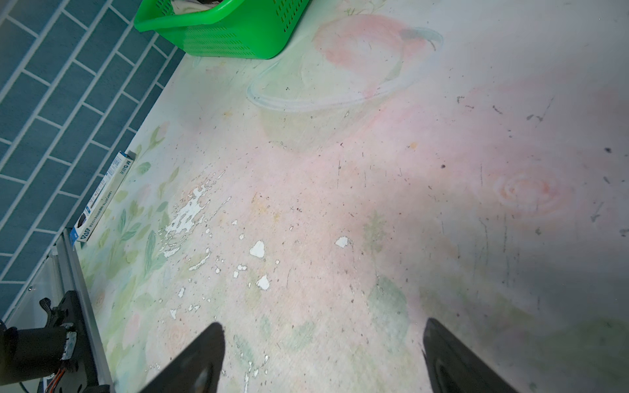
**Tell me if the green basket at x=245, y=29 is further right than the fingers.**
no

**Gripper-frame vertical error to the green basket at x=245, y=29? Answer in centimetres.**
up: 15.0 cm

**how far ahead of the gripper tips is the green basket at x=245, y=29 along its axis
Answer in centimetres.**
30.3 cm

